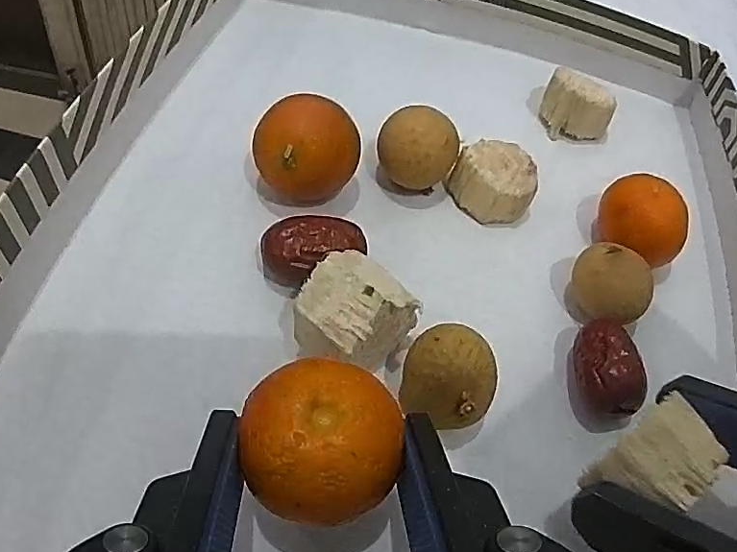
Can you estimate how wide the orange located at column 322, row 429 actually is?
3.1 cm
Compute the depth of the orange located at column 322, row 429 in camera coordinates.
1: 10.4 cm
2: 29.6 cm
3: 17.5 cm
1
